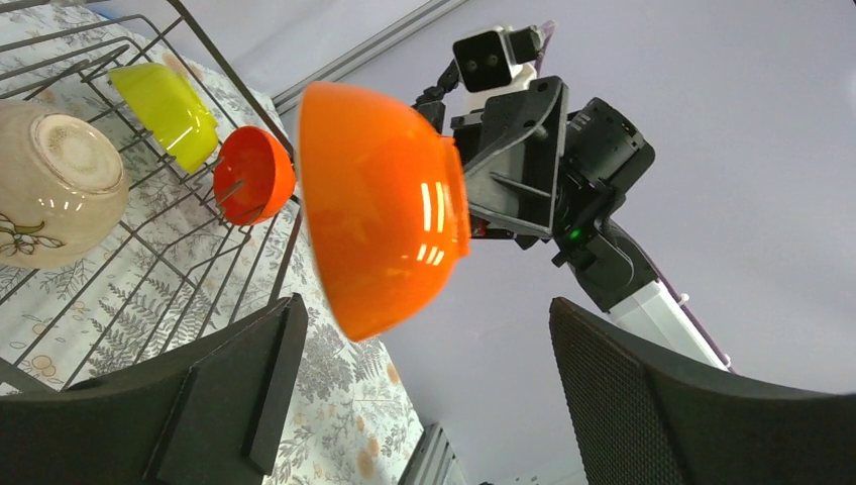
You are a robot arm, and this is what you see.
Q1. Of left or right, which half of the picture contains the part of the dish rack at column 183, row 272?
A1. left

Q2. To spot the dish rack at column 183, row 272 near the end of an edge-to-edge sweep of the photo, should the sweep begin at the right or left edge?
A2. right

